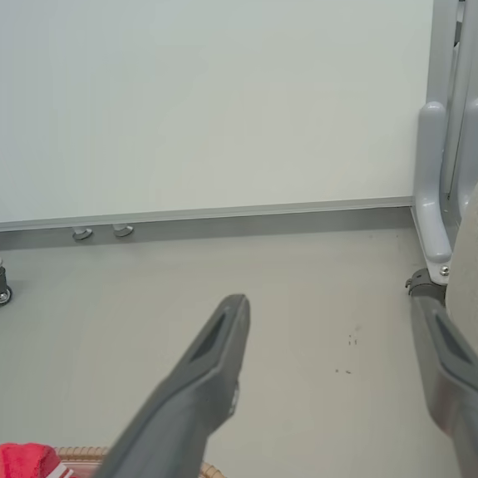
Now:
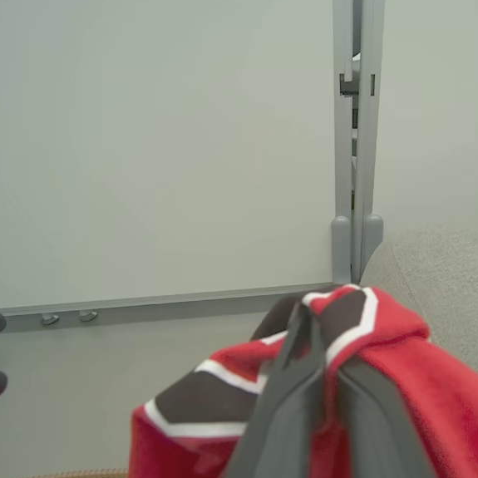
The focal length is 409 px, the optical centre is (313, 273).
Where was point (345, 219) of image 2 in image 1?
[439, 106]
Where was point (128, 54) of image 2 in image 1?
out of view
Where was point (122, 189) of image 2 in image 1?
[142, 67]
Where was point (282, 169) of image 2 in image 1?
[355, 30]
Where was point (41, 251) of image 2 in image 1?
[58, 153]
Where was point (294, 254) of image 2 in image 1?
[366, 158]
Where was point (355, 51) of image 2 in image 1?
out of view
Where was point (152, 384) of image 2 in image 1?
[191, 315]
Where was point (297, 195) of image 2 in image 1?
[374, 71]
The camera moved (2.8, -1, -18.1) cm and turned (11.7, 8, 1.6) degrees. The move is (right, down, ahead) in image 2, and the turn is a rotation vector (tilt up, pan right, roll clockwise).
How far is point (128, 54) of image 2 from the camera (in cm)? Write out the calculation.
Match in image 1: out of view, so can't triangulate
Estimated depth ≈ 65.2 cm
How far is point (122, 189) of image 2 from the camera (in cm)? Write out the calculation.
Match in image 1: (142, 67)
Lens distortion: small
Without the rotation = (142, 67) rotated by (-11.7, -8, -1.6) degrees = (82, 158)
Parallax in x = 82 - 122 = -40 px
Pixels from centre = 82 - 313 = -231 px
Depth = (focal length · move right - pixels from centre · move ahead) / parallax = (409 · 2.8 - (-231) · (-18.1)) / (-40) = (1145.2 - 4181.1) / (-40) = -3035.9 / (-40) = 75.9 cm
